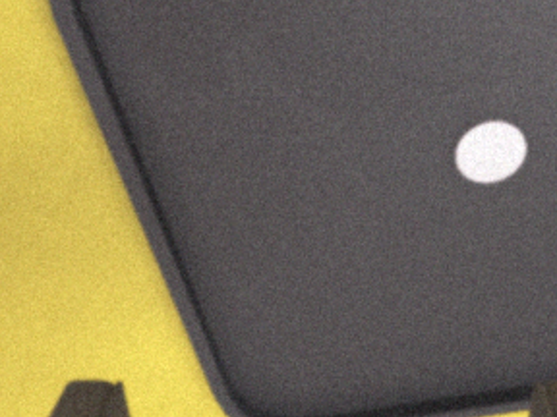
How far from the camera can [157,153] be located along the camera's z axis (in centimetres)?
23.2

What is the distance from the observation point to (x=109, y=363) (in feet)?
0.955

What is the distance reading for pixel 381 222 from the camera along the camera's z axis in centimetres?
24.6

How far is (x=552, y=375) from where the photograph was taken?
28.7 cm

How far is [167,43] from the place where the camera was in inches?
8.29

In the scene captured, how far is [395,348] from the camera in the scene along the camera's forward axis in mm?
280

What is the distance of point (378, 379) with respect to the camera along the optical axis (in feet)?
0.950

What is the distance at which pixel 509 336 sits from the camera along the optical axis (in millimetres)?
275

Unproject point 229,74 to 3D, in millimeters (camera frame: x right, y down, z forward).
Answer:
(-15, -41, 216)
